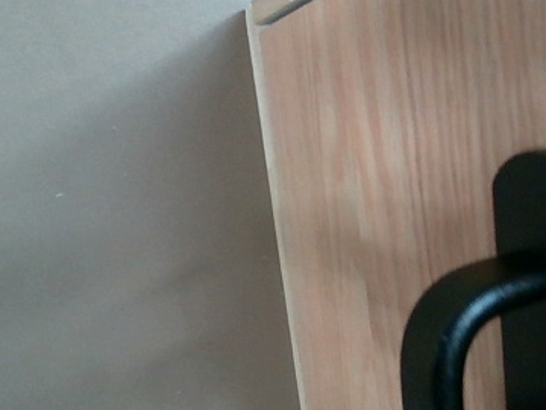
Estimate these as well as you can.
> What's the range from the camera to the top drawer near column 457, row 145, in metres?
The top drawer near column 457, row 145 sits about 0.161 m away.
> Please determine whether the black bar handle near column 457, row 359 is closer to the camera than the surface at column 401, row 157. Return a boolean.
True
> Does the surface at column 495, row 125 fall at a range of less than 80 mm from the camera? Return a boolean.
False
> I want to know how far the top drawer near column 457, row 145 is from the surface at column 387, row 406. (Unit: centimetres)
Best guess: 12.8 cm.
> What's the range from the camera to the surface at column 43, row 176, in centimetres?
It's about 32.6 cm away.
